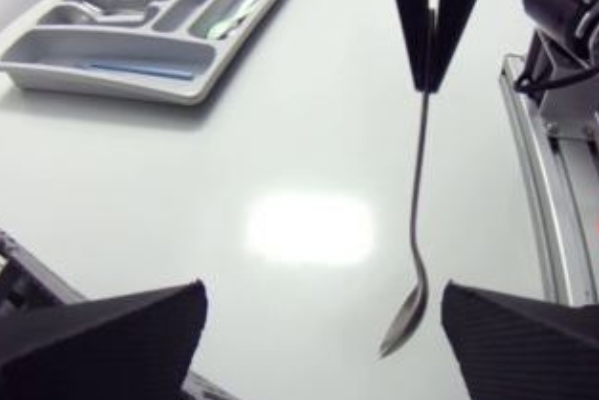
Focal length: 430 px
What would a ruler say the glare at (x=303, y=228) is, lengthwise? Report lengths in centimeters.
10.1 centimeters.
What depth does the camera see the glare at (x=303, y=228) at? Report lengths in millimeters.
342 millimeters.
